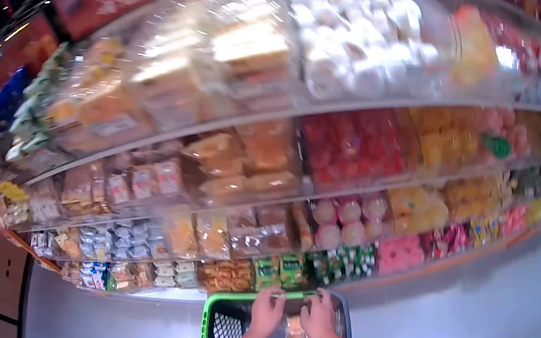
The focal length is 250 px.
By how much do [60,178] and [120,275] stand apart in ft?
1.937

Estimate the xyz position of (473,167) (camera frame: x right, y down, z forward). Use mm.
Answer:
(560, -19, 509)

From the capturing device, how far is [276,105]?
1.232ft

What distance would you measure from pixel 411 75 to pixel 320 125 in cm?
29.7

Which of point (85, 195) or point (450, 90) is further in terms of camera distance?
point (85, 195)

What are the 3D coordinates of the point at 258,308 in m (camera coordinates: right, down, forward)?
(-0.025, 0.302, 0.472)

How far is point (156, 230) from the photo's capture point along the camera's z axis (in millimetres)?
810

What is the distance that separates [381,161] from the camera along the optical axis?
50.3 cm

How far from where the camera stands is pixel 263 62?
284 mm

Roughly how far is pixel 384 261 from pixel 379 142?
561 mm

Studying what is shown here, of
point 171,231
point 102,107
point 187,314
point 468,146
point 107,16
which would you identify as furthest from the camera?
point 187,314

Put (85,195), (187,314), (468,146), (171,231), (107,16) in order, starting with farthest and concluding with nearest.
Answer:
(187,314) → (171,231) → (85,195) → (468,146) → (107,16)

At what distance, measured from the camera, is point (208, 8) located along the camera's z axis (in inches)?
12.95

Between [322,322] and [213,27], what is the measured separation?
0.576 m

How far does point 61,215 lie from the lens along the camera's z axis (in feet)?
1.880

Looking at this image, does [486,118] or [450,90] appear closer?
[450,90]

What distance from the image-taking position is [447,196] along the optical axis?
72.1cm

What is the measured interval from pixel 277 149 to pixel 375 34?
1.060 ft

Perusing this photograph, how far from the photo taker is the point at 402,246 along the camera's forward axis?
858mm

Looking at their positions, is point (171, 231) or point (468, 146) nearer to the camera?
point (468, 146)

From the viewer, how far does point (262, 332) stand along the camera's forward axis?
1.363 feet

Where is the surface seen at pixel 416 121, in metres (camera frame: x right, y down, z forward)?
(0.364, -0.125, 0.534)

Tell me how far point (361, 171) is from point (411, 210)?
0.362 metres
